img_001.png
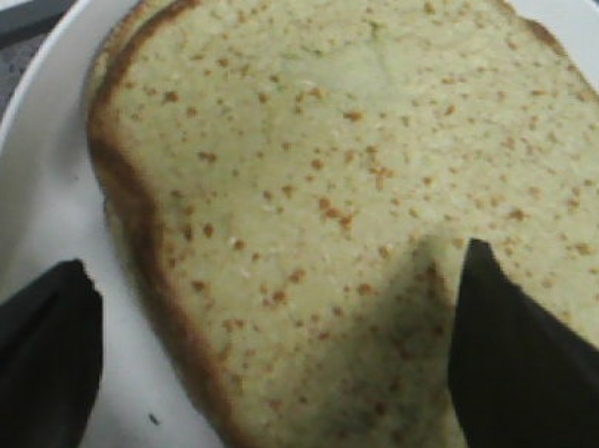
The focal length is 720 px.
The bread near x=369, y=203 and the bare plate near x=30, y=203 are 7.0 cm apart.
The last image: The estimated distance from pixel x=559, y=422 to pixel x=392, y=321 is 5.0 cm.
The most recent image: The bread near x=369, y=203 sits 14.0 cm from the camera.
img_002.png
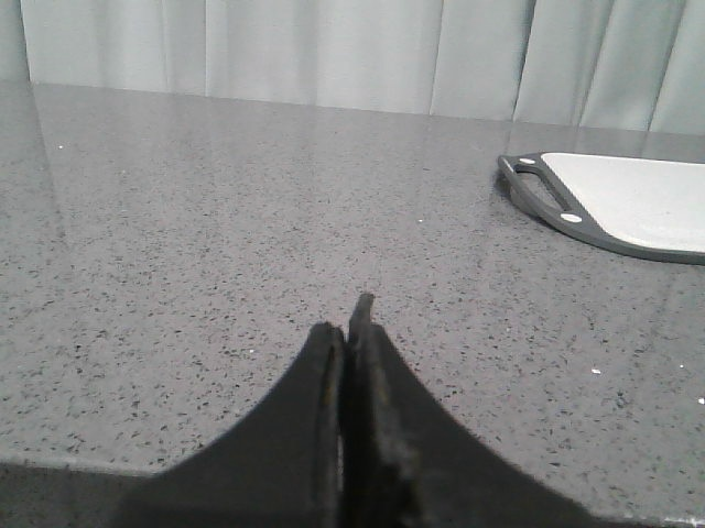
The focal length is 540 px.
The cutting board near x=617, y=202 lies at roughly 44.6 cm from the camera.
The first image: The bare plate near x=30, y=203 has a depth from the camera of 15.0 cm.
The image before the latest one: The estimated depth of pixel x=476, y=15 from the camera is 15.8 cm.
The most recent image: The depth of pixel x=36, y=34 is 74.3 cm.
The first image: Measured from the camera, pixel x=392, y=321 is 13.8 cm away.
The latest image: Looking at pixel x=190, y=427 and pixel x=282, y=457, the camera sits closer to pixel x=282, y=457.
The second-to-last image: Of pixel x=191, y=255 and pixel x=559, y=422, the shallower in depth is pixel x=559, y=422.
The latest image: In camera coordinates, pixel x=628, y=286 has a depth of 32.8 cm.
